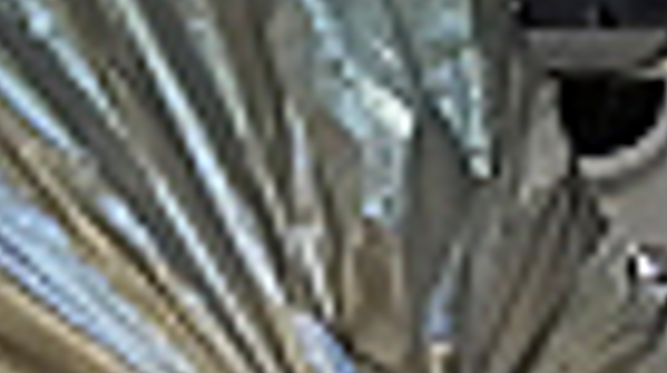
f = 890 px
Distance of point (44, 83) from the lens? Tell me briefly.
12.1 centimetres or so.
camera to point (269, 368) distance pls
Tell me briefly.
That's 11.9 centimetres.
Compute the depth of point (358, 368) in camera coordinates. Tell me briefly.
I'd say 12.2 centimetres.
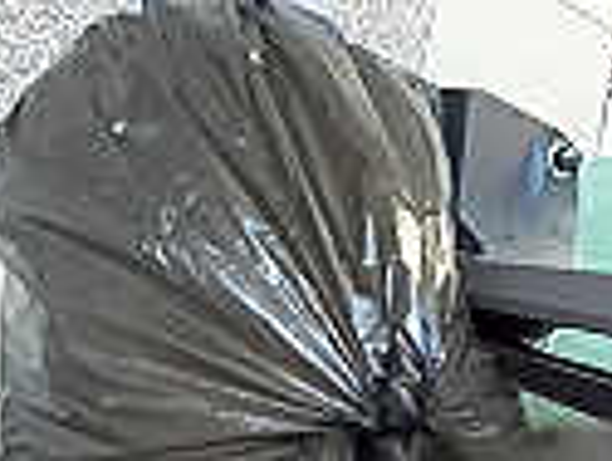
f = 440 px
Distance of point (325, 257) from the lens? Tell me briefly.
12.8 centimetres or so.
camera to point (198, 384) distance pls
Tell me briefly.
That's 12.3 centimetres.
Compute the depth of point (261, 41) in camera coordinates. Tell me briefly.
I'd say 16.8 centimetres.
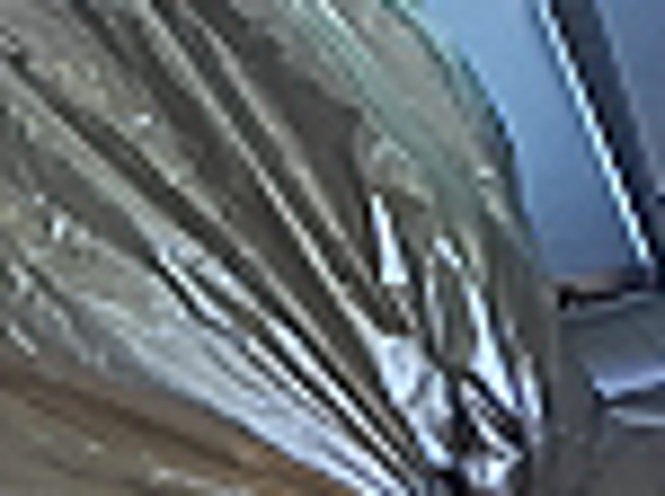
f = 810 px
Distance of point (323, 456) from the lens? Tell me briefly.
13.2 centimetres or so.
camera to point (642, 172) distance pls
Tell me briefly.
That's 53.1 centimetres.
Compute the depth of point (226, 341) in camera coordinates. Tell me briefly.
I'd say 14.3 centimetres.
